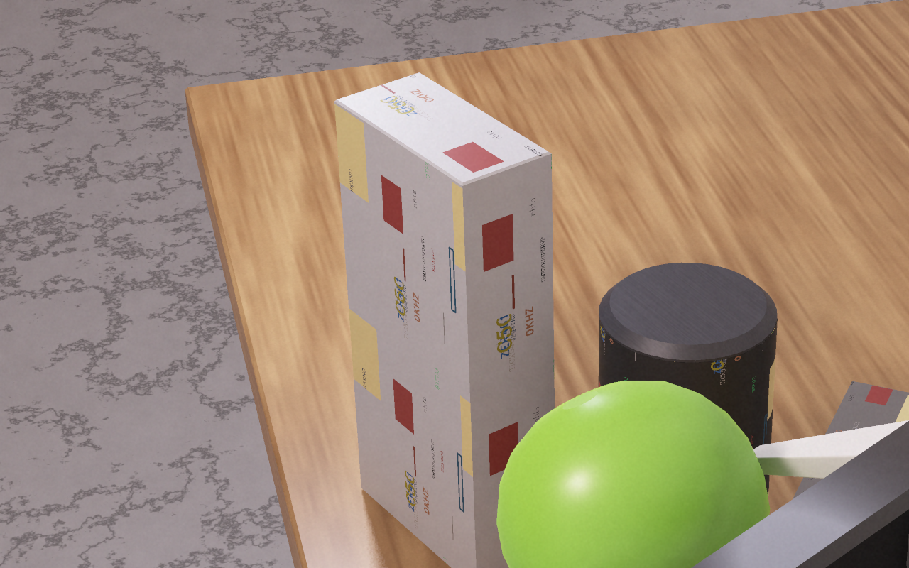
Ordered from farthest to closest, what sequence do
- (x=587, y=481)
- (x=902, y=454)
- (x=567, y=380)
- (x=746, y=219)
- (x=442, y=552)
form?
(x=746, y=219), (x=567, y=380), (x=442, y=552), (x=587, y=481), (x=902, y=454)

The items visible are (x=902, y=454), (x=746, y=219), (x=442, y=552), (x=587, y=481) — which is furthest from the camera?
(x=746, y=219)

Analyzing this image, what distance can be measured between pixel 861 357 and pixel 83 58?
2.230 metres

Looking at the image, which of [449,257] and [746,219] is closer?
[449,257]

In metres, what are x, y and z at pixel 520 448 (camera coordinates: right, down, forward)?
(0.014, 0.036, 0.475)

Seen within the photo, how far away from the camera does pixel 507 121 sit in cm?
120.5

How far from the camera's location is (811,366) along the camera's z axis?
38.81 inches

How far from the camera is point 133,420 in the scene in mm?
2297

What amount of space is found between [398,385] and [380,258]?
5.6 cm

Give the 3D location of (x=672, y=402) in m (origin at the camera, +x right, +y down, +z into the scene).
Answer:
(0.047, 0.025, 0.466)

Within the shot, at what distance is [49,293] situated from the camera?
8.289ft

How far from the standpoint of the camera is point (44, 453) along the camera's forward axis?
7.388 feet

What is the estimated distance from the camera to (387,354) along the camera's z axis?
855mm

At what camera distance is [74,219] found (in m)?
2.675

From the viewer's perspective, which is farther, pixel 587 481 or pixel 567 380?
pixel 567 380

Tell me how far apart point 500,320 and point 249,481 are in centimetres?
142.6

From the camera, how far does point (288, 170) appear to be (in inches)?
45.86

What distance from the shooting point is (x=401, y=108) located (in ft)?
2.670

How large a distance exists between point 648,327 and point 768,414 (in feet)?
0.204

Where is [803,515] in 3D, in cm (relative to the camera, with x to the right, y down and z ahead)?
(5.9, 3.9, 36.7)

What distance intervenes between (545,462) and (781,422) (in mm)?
503

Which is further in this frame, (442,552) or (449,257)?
(442,552)
